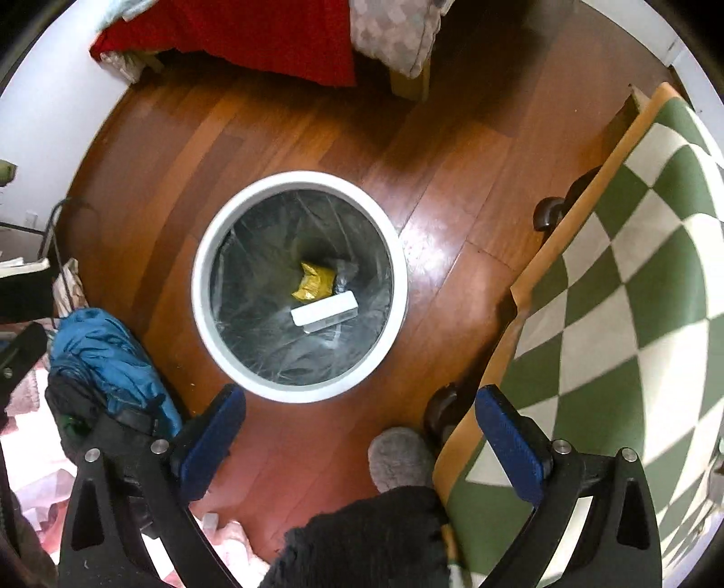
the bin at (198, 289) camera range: 11.6 inches.
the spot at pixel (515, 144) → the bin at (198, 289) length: 27.4 inches.
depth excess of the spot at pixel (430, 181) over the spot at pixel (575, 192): 7.6 inches.
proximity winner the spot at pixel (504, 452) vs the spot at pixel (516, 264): The spot at pixel (504, 452).
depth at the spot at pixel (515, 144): 19.7 inches.
